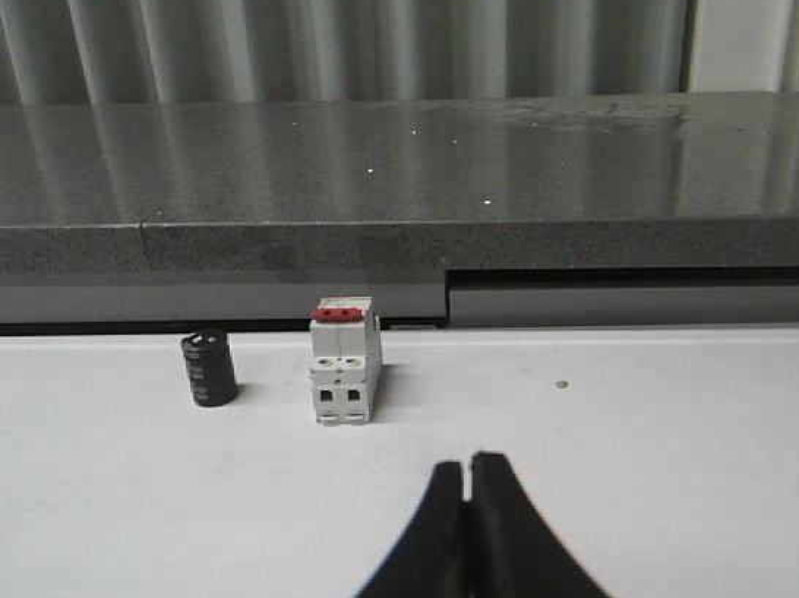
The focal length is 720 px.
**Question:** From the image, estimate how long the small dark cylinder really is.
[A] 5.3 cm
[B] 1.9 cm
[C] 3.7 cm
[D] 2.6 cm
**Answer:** A

